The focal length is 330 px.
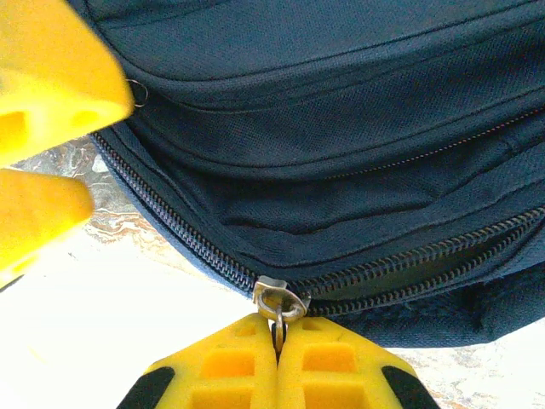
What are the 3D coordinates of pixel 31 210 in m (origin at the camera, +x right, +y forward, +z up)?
(-0.082, 0.111, -0.002)

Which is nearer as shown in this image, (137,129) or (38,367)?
(137,129)

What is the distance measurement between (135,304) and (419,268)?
5.59 inches

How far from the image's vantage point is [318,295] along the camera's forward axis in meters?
0.103

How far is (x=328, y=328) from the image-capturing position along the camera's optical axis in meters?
0.080

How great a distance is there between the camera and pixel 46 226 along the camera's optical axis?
112mm

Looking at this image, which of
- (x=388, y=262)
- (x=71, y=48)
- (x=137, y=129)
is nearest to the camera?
(x=71, y=48)

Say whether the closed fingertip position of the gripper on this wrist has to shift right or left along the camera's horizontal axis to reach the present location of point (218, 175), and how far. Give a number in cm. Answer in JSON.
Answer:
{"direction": "left", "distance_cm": 2.3}

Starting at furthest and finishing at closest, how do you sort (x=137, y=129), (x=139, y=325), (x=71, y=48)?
(x=139, y=325)
(x=137, y=129)
(x=71, y=48)

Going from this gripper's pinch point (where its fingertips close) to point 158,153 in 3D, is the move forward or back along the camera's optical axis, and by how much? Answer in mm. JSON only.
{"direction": "forward", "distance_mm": 40}

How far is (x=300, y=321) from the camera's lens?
0.085 meters

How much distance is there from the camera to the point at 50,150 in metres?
0.184

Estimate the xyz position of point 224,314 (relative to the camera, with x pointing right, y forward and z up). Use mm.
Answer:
(-26, 172, -57)

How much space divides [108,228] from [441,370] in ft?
0.612

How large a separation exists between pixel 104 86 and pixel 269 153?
0.072 meters

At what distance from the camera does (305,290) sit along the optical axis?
9.9 centimetres

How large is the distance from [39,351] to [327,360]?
0.181m

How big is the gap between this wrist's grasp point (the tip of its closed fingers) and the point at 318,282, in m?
0.019

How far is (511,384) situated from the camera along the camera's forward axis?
0.527 feet

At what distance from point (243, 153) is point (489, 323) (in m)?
0.122

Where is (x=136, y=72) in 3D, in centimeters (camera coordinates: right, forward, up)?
(-5.1, 12.4, 5.0)

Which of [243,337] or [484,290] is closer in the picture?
[243,337]

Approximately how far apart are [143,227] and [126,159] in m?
0.064

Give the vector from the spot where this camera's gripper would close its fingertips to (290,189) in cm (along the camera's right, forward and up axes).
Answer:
(0.6, 4.0, 4.2)

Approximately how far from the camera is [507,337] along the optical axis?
0.161m

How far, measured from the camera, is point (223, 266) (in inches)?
4.22

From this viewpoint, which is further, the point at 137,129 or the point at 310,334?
the point at 137,129
